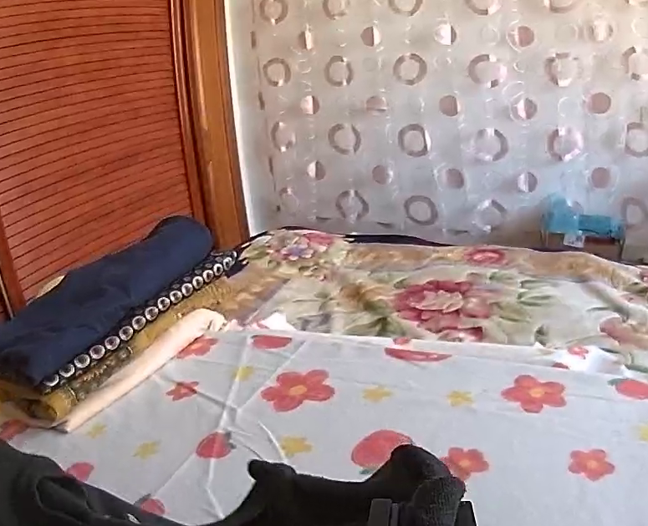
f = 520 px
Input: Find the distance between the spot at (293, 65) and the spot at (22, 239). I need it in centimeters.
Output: 159 cm
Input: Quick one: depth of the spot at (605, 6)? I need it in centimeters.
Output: 164 cm
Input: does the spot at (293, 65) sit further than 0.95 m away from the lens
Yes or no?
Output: yes
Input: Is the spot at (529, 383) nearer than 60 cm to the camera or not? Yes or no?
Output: yes
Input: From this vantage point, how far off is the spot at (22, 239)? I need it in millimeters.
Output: 1012 mm
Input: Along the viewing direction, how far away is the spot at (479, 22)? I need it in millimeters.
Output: 1879 mm
